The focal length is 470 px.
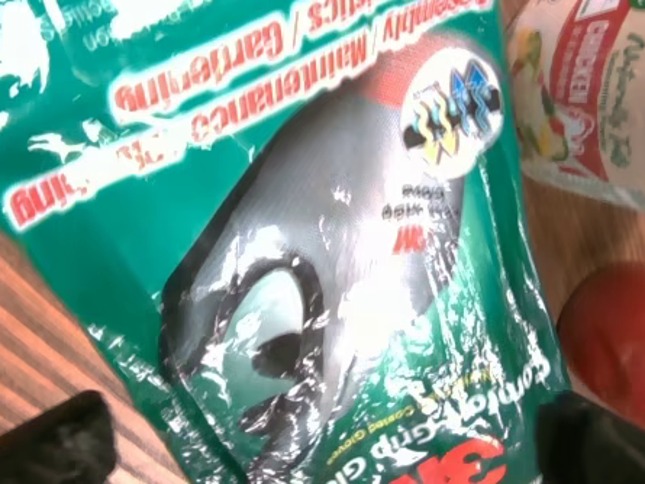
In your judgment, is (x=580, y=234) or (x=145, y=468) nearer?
(x=145, y=468)

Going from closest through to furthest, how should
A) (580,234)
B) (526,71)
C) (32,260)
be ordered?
(32,260), (526,71), (580,234)

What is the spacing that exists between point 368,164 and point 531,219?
0.09 m

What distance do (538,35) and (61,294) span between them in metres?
0.14

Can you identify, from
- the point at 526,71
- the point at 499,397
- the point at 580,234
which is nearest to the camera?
the point at 526,71

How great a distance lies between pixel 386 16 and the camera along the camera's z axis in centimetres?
11.0

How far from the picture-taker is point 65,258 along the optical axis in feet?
0.35

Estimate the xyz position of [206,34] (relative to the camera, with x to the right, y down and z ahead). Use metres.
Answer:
(-0.025, -0.044, 0.101)

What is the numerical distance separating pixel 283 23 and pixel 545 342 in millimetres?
135

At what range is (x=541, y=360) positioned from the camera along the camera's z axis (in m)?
0.16

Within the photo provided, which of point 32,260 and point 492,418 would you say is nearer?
point 32,260

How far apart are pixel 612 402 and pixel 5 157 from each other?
20.6cm

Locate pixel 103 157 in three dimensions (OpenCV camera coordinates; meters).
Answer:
(-0.047, -0.018, 0.103)

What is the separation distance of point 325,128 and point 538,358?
0.11 metres

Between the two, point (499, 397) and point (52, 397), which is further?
point (499, 397)

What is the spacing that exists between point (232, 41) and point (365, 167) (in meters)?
0.04

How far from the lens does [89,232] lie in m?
0.11

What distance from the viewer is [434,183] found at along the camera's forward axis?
126 millimetres

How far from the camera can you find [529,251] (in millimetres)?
150

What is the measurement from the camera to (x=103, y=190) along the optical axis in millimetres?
104

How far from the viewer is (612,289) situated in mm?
182

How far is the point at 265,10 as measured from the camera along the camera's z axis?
10.3 centimetres

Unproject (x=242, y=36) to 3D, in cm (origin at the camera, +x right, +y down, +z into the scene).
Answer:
(-1.7, -4.5, 10.3)
